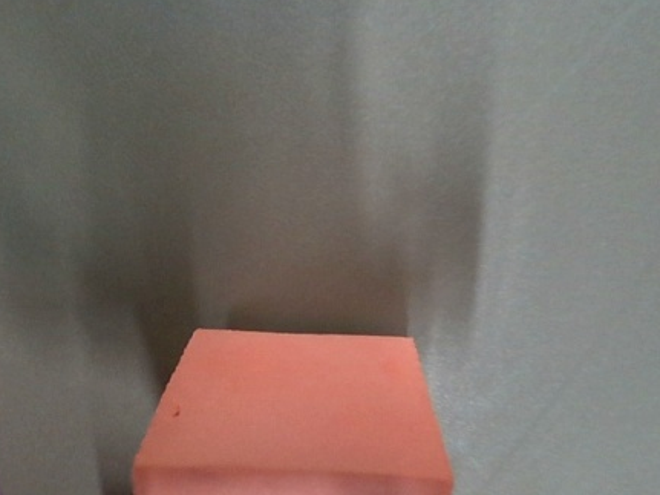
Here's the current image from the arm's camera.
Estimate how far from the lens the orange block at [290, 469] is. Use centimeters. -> The orange block at [290, 469] sits 10.7 centimeters from the camera.
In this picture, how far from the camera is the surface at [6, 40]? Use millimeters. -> The surface at [6, 40] lies at roughly 150 millimeters from the camera.
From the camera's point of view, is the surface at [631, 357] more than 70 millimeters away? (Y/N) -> Y
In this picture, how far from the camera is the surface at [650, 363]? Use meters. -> From the lens, the surface at [650, 363] is about 0.172 meters away.
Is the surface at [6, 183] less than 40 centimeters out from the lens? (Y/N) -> Y
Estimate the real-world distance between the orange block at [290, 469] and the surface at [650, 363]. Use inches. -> The surface at [650, 363] lies at a distance from the orange block at [290, 469] of about 4.8 inches.
